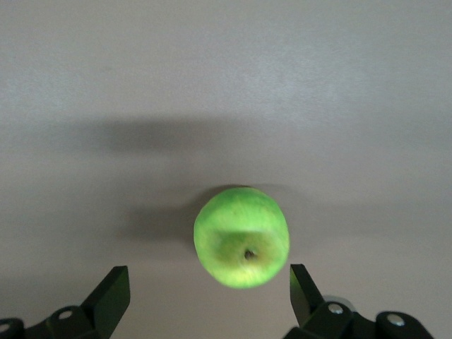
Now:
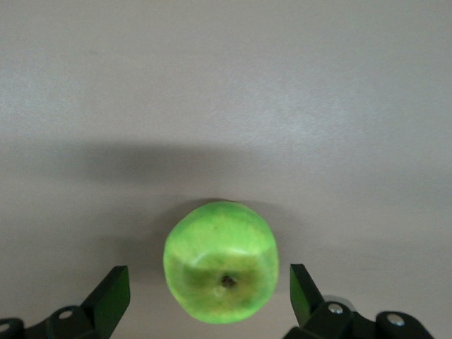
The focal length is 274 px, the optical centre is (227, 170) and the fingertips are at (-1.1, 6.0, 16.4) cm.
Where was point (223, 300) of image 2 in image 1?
[247, 269]
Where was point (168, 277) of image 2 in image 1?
[200, 255]
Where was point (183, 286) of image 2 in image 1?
[213, 261]
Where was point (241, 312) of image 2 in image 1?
[262, 278]
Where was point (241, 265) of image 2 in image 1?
[259, 240]
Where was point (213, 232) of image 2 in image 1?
[233, 217]
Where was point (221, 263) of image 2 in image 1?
[242, 240]
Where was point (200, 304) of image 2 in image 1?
[228, 274]
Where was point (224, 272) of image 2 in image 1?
[245, 248]
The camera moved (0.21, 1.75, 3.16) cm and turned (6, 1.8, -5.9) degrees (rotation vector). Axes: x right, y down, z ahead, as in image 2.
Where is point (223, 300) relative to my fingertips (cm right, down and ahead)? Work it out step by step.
Match in image 1: (247, 269)
Lens distortion: small
Without the rotation = (247, 269) rotated by (-6, -1.8, 5.9) degrees = (227, 304)
Disparity in x = 227 - 223 = 4 px, too small to triangulate
Estimated depth ≈ 16.1 cm
Right of the camera = (x - centre x) · depth / focal length = (223 - 227) · 16.1 / 274 = -0.2 cm
Down from the camera = (y - centre y) · depth / focal length = (300 - 170) · 16.1 / 274 = 7.6 cm
Offset = (right, down, depth) - fingertips = (-0.2, 7.6, 16.1) - (-1.1, 6.0, 16.4) = (0.9, 1.6, -0.3) cm
Would the fingertips close on that exact spot? maybe
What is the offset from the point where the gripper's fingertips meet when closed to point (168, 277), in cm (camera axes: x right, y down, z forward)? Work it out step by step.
Match in image 1: (200, 255)
Lens distortion: small, but there's too little parallax to triangulate reliably
Estimated depth ≈ 17.5 cm
Right of the camera = (x - centre x) · depth / focal length = (168 - 227) · 17.5 / 274 = -3.8 cm
Down from the camera = (y - centre y) · depth / focal length = (277 - 170) · 17.5 / 274 = 6.8 cm
Offset = (right, down, depth) - fingertips = (-3.8, 6.8, 17.5) - (-1.1, 6.0, 16.4) = (-2.7, 0.8, 1.1) cm
Would the fingertips close on that exact spot? maybe
